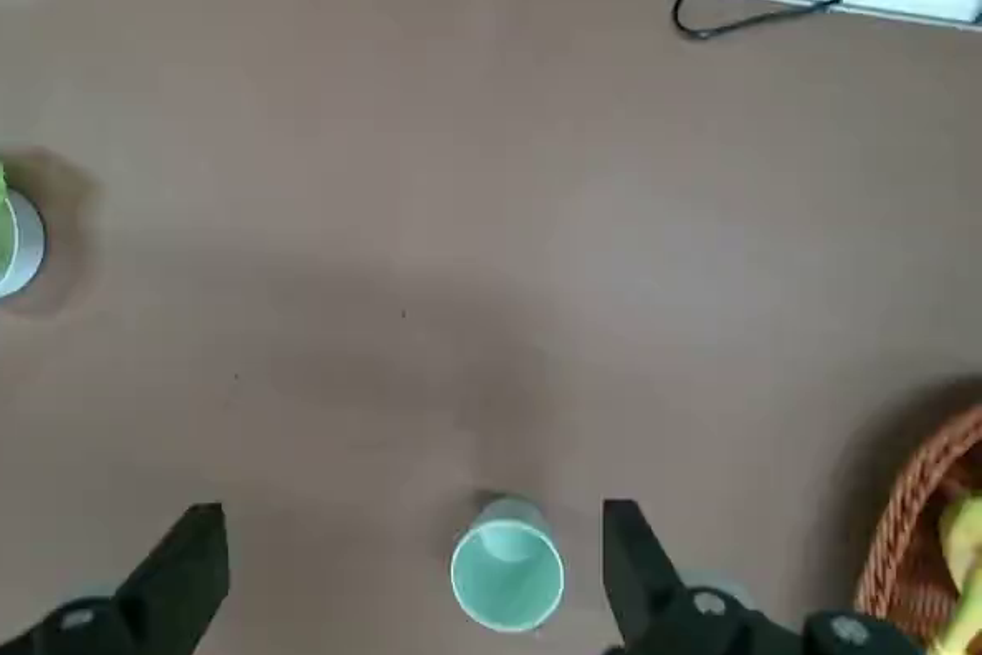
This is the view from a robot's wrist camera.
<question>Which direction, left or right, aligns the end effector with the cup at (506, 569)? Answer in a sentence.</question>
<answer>To center on the cup at (506, 569), the arm must translate right.</answer>
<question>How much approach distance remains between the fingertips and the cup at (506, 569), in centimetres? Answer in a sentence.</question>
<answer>In the pointing direction, the distance still to close between the jaws and the cup at (506, 569) is 33.3 cm.</answer>
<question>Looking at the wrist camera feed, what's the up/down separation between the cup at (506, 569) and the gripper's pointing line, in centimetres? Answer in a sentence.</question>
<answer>In the end effector frame, the vertical misalignment between the approach axis and the cup at (506, 569) is 21.7 cm down.</answer>
